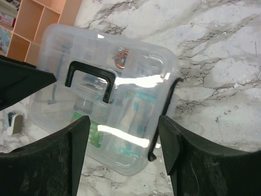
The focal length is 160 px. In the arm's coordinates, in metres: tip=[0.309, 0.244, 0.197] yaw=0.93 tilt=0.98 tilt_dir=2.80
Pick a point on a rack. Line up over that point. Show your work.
Rack: pixel (37, 24)
Spot straight below the gripper: (141, 115)
Offset right in the image ≈ -0.284 m
Offset up in the image ≈ 0.206 m
Image right, in the arm's axes = (cos(yaw), sin(yaw)) = (cos(0.93), sin(0.93)) = (0.598, 0.802)
Image up, in the arm's axes = (-sin(yaw), cos(yaw)) = (-0.802, 0.598)
Move = offset right × image right + offset up × image up = -0.284 × (0.598, 0.802) + 0.206 × (-0.802, 0.598) = (-0.335, -0.105) m
Target = tip + move = (0.309, 0.244) + (-0.335, -0.105) = (-0.026, 0.139) m
Length of the move = √((-0.335)² + (-0.105)²) = 0.351 m
Lined up already (within 0.02 m)? 0.351 ≥ 0.02, so no
